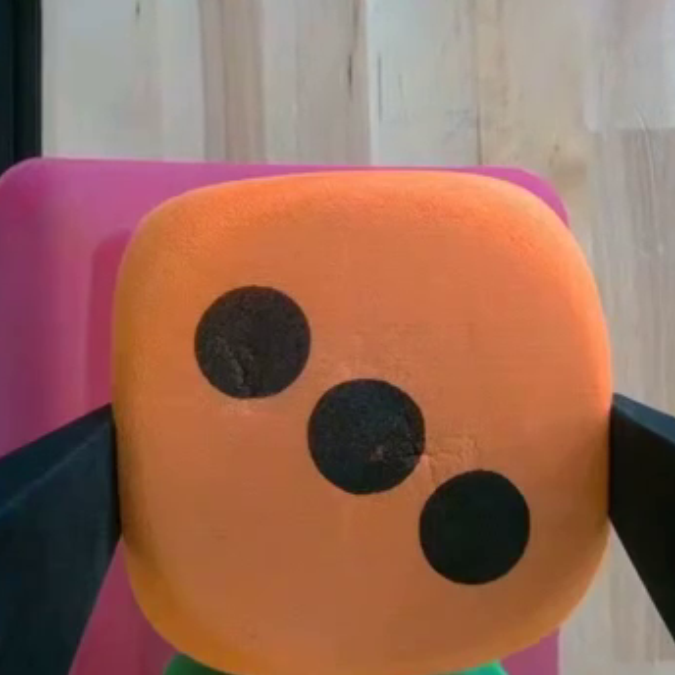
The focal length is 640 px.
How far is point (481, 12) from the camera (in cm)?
27.0
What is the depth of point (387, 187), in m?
0.096
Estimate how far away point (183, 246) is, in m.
0.095
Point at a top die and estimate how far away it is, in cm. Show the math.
Position in the image: (362, 418)
Opposite edges: (119, 433), (607, 418)
Apparent size = sqrt((607 - 119)^2 + (433 - 418)^2) = 488 px
Actual size ≈ 7.4 cm
Distance from the camera = focal length * actual size / apparent size = 640 * 7.4 / 488 = 9.7 cm
